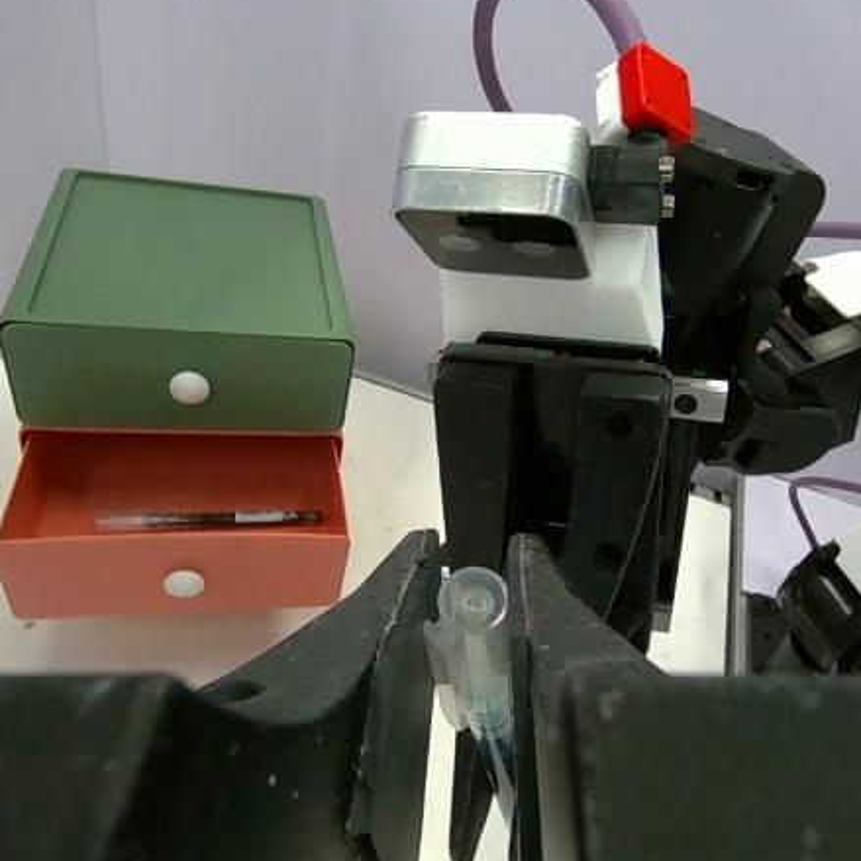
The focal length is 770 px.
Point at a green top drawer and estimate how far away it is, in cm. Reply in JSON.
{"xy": [175, 304], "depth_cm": 44.4}
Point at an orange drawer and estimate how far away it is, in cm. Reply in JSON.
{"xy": [61, 565], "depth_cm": 40.8}
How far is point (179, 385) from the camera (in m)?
0.44
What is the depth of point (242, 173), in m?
0.78
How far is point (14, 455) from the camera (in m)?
0.62
